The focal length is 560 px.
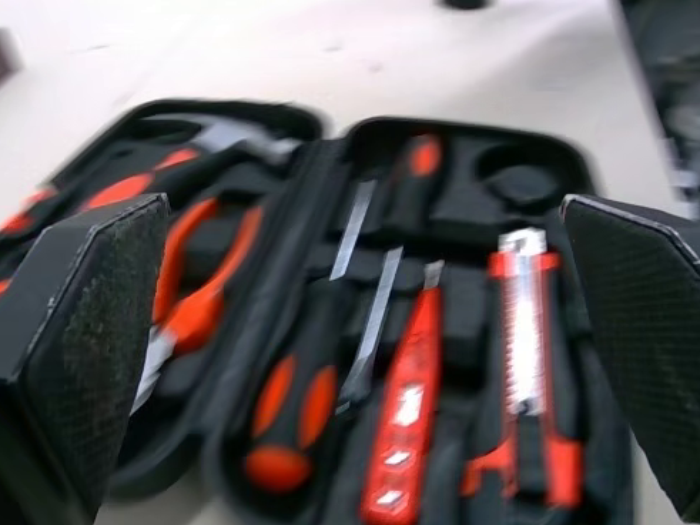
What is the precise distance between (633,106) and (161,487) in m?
0.38

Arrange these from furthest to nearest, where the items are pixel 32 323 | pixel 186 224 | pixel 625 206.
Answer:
pixel 186 224, pixel 625 206, pixel 32 323

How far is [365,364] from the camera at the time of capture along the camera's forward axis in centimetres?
22.1

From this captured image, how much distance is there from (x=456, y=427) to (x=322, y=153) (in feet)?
0.54

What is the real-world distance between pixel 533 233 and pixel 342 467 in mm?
139

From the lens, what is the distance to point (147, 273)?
0.09 m

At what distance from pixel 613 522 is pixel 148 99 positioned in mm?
398

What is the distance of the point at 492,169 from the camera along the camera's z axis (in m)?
0.32

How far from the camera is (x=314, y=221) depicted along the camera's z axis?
0.883 ft

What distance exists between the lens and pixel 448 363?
0.22 m

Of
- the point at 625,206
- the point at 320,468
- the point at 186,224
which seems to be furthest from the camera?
the point at 186,224

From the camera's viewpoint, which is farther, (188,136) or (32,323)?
(188,136)

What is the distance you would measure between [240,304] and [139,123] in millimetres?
170

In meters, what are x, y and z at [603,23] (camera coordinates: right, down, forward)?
(0.220, -0.207, 0.484)

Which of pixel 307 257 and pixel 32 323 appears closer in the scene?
pixel 32 323

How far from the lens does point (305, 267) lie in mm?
250

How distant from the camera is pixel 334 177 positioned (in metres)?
0.29

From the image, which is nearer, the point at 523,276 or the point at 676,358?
the point at 676,358

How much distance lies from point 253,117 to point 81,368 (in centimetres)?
29.5

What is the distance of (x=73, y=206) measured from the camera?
0.943ft

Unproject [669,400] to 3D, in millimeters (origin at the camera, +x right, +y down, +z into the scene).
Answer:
(40, 17, 72)

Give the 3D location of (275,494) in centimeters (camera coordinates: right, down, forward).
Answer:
(-2.5, 7.8, 19.2)

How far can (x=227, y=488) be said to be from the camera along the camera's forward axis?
18.8cm
